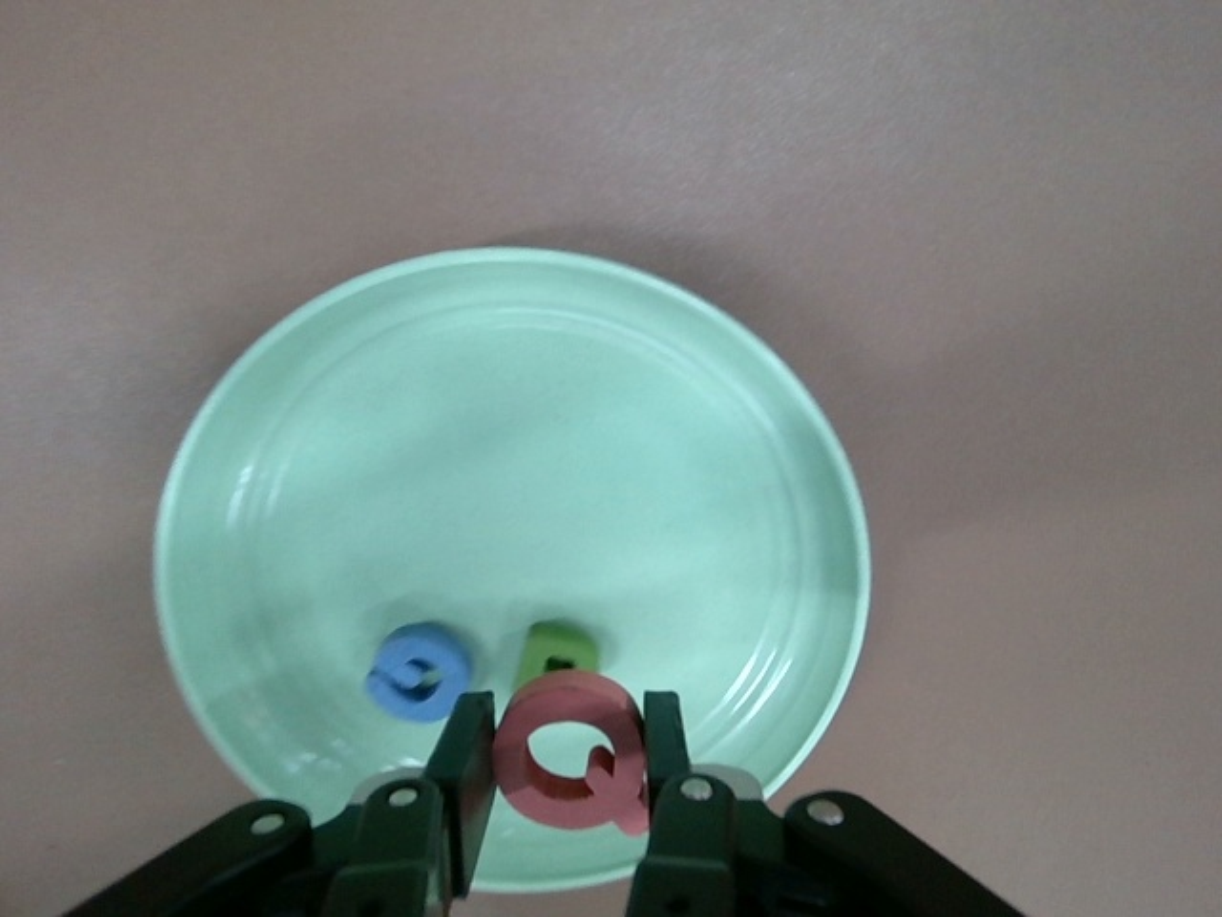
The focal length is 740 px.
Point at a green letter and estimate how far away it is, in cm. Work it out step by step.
Position in the image: (556, 650)
Edges: (520, 660), (593, 640)
Size in pixels = sqrt((593 - 520)^2 + (660 - 640)^2) = 76 px
Real size ≈ 2.4 cm
Distance = focal length * real size / size in pixels = 740 * 2.4 / 76 = 23.4 cm
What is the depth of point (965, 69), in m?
0.19
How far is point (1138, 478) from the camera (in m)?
0.23
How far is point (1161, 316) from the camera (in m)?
0.21
